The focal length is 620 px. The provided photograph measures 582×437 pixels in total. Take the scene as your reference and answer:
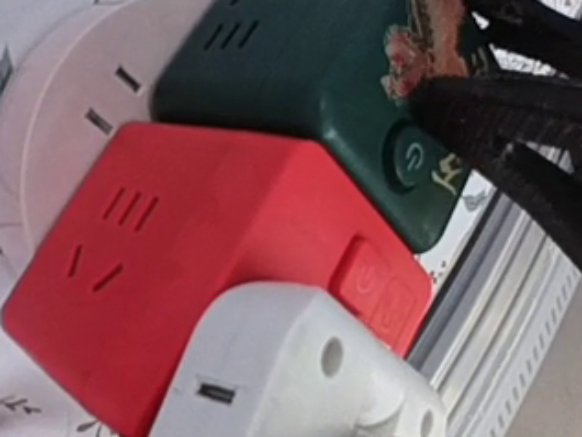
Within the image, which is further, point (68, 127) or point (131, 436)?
point (68, 127)

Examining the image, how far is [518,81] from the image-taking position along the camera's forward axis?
0.356 feet

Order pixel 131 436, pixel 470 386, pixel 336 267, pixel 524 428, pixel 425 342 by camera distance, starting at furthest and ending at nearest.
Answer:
1. pixel 524 428
2. pixel 470 386
3. pixel 425 342
4. pixel 336 267
5. pixel 131 436

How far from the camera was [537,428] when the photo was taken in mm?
455

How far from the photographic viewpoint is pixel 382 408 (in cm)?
10.2

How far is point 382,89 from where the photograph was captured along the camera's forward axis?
0.118 m

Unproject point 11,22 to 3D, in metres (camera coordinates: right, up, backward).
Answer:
(-0.073, 0.050, -0.147)

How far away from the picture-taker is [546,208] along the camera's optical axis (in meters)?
0.124

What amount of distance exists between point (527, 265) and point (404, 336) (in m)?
0.282

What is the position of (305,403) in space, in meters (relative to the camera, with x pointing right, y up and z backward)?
(0.002, -0.025, -0.084)

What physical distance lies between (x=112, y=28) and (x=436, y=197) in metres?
0.085

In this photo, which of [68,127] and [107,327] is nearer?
[107,327]

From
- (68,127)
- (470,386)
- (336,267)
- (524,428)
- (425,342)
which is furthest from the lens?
(524,428)

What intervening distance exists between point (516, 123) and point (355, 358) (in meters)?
0.052

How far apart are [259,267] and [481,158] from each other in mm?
52

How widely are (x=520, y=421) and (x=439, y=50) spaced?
0.374 metres

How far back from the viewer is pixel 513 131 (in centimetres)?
11.1

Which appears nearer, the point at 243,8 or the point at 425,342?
the point at 243,8

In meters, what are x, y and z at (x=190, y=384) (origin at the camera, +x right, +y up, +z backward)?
(-0.013, -0.023, -0.083)

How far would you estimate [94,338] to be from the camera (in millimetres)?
105

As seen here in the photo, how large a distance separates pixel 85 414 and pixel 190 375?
115 mm

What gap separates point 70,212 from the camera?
13.1 cm

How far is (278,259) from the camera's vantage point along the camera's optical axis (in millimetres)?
103
